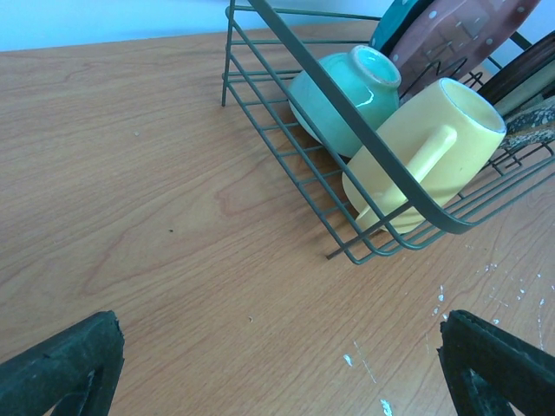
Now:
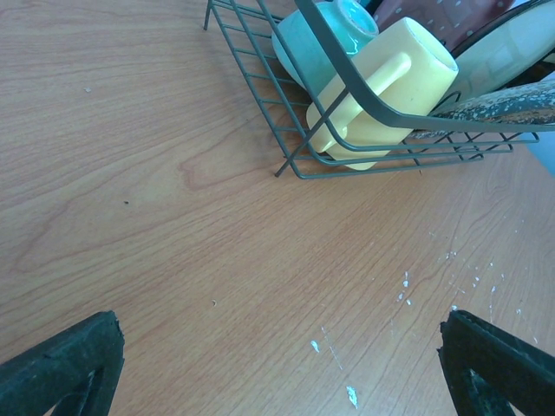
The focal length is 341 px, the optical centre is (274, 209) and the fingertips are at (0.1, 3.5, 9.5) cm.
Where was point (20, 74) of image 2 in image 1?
[83, 126]
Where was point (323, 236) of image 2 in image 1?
[354, 253]
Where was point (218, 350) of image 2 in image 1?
[256, 363]
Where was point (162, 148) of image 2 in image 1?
[201, 180]
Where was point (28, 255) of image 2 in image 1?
[93, 279]
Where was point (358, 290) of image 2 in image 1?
[391, 305]
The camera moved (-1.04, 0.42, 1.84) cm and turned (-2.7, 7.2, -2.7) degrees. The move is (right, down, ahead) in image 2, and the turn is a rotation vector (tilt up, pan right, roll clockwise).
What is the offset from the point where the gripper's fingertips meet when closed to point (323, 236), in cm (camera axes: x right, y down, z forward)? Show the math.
In image 1: (354, 253)
Lens distortion: small
With the camera's turn undone = (354, 253) rotated by (2.7, -7.2, 2.7) degrees = (308, 239)
Parallax in x = 308 - 323 = -15 px
Pixels from centre = 308 - 274 = 34 px
Depth = (focal length × move right - pixels from centre × move ahead) / parallax = (341 × (-1.04) - 34 × 1.84) / (-15) = (-354.64 - 62.56) / (-15) = -417.2 / (-15) = 27.8 cm
Right of the camera = (x - centre x) × depth / focal length = (323 - 274) × 27.8 / 341 = 4.0 cm
Down from the camera = (y - centre y) × depth / focal length = (236 - 209) × 27.8 / 341 = 2.2 cm
Offset = (right, down, depth) - fingertips = (4.0, 2.2, 27.8) - (0.1, 3.5, 9.5) = (3.9, -1.3, 18.3) cm
Between the fingers? no
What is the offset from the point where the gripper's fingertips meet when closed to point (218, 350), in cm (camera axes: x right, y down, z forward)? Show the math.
In image 1: (256, 363)
Lens distortion: small
With the camera's turn undone = (256, 363) rotated by (2.7, -7.2, 2.7) degrees = (206, 344)
Parallax in x = 206 - 218 = -12 px
Pixels from centre = 206 - 274 = -68 px
Depth = (focal length × move right - pixels from centre × move ahead) / parallax = (341 × (-1.04) - (-68) × 1.84) / (-12) = (-354.64 - (-125.12)) / (-12) = -229.52 / (-12) = 19.1 cm
Right of the camera = (x - centre x) × depth / focal length = (218 - 274) × 19.1 / 341 = -3.1 cm
Down from the camera = (y - centre y) × depth / focal length = (350 - 209) × 19.1 / 341 = 7.9 cm
Offset = (right, down, depth) - fingertips = (-3.1, 7.9, 19.1) - (0.1, 3.5, 9.5) = (-3.2, 4.4, 9.6) cm
Between the fingers? no
